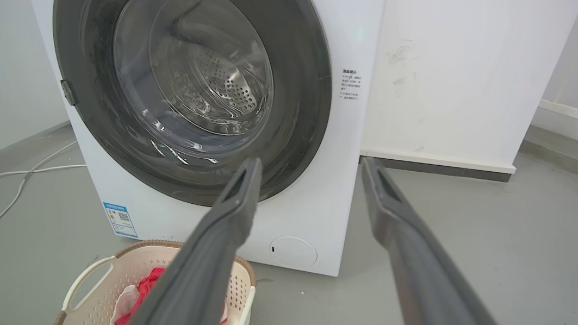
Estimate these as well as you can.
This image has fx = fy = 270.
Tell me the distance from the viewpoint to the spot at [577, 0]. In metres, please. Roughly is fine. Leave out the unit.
0.71
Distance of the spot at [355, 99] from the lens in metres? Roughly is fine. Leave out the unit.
0.42
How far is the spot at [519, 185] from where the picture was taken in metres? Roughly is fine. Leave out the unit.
1.03
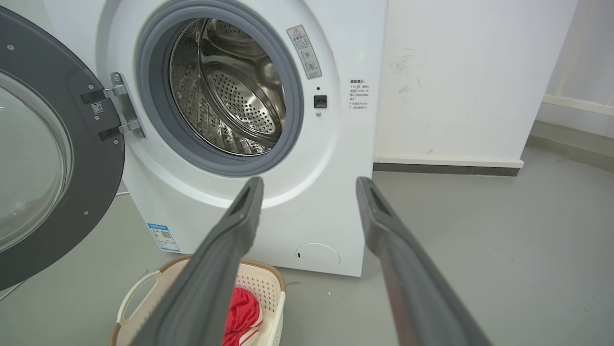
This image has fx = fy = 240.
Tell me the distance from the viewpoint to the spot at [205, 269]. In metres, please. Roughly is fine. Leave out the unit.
0.07
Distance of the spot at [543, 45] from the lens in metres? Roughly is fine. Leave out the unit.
0.76
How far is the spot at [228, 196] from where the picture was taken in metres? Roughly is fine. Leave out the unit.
0.57
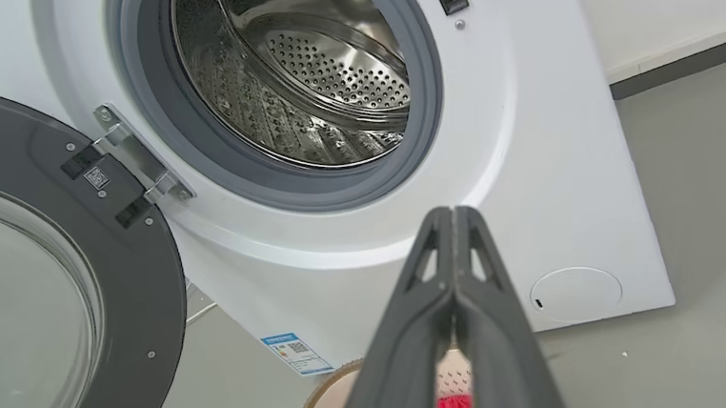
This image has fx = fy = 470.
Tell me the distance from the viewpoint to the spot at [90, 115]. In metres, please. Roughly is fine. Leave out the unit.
0.59
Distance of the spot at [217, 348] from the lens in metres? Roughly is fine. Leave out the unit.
1.16
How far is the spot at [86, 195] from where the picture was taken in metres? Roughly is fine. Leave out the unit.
0.55
